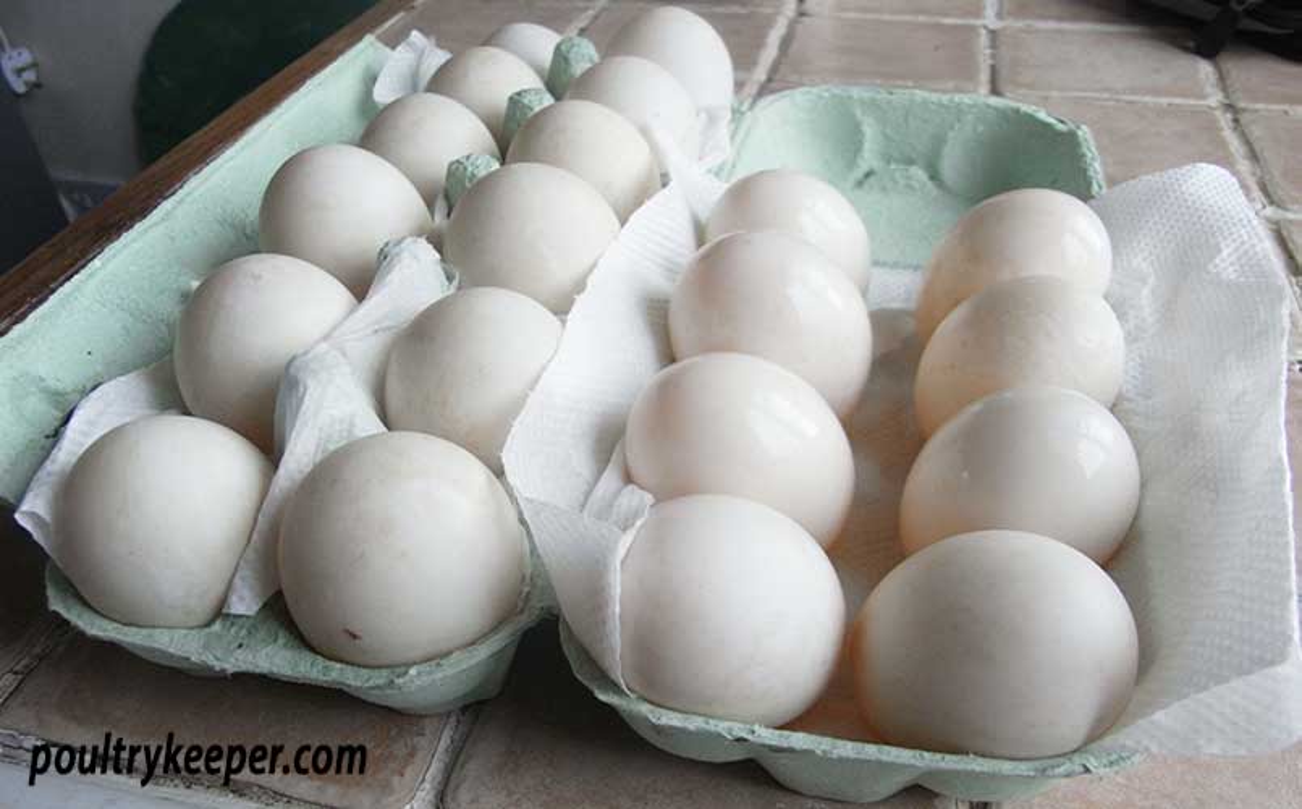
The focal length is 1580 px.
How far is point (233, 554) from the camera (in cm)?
33.6
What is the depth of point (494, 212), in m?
0.387
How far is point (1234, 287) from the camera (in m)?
0.378
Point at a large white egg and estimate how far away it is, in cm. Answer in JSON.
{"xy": [993, 648], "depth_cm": 30.6}
